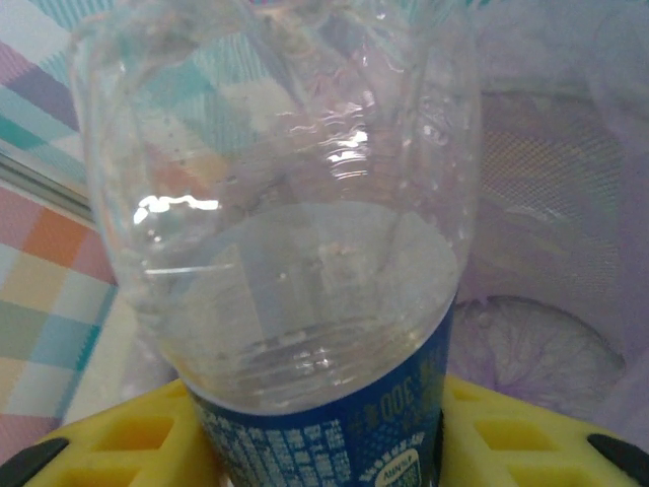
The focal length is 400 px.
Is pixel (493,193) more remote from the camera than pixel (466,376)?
No
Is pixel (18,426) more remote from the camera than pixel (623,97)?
Yes
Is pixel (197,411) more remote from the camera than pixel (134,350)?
No
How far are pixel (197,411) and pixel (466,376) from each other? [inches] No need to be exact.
About 15 in
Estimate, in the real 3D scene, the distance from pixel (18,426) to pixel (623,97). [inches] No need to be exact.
About 36 in
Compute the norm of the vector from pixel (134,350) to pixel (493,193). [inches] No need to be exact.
About 25 in
